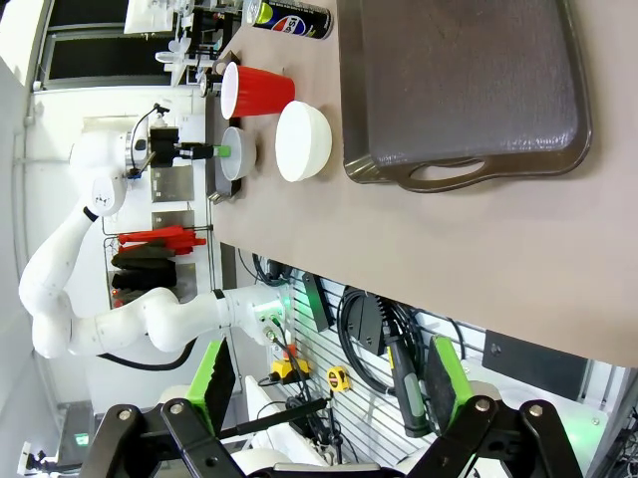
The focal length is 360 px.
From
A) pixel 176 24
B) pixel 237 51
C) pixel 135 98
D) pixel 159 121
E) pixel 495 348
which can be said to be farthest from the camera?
pixel 135 98

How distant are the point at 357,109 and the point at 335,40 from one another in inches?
5.36

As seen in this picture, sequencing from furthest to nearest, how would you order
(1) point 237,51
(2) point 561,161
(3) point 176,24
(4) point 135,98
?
(4) point 135,98 → (3) point 176,24 → (1) point 237,51 → (2) point 561,161

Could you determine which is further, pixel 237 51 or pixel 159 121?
pixel 237 51

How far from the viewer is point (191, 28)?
2.444 m

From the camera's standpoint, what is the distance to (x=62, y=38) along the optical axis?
289.2 centimetres

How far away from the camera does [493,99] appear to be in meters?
0.259

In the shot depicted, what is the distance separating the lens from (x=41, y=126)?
2964mm

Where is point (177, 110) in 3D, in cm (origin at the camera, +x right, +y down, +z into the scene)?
(-167.8, -157.2, 373.3)

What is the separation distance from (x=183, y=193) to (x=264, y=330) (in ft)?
11.655

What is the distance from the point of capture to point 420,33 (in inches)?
12.44

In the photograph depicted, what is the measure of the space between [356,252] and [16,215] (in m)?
4.074

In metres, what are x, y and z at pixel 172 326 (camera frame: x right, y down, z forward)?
(-0.387, 0.203, 0.859)

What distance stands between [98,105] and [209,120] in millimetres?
3306

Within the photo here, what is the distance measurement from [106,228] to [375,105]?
4.194m

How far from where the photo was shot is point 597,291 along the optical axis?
204mm

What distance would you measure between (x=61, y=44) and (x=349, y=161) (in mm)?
4544

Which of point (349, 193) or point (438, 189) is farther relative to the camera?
point (349, 193)

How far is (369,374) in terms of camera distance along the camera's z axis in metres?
0.703

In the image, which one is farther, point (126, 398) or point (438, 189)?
point (126, 398)

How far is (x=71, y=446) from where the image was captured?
2478 millimetres

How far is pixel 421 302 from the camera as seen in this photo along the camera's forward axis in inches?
14.51

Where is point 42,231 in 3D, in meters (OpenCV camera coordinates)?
(-3.129, -0.169, 3.168)
